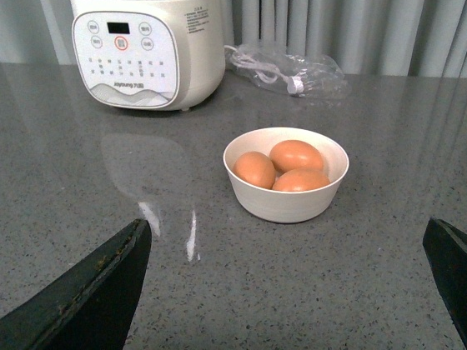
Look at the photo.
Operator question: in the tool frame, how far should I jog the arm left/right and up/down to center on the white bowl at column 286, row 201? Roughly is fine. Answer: 2 cm to the right; 10 cm down
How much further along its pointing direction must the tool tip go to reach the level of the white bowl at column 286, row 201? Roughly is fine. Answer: roughly 14 cm
